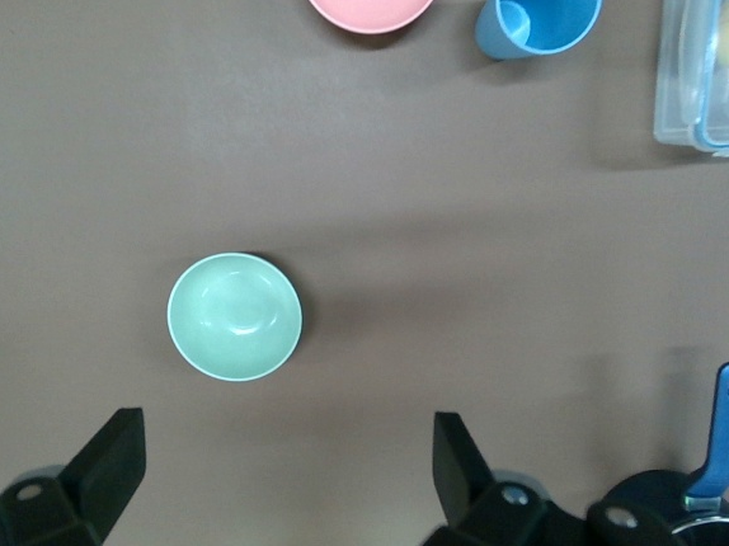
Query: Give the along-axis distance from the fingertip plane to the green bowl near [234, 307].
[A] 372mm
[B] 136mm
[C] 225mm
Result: A
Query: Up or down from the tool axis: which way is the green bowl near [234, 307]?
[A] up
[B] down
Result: B
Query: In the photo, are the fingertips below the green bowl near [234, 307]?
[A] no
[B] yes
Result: B
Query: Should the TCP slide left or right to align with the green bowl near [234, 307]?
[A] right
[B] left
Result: B
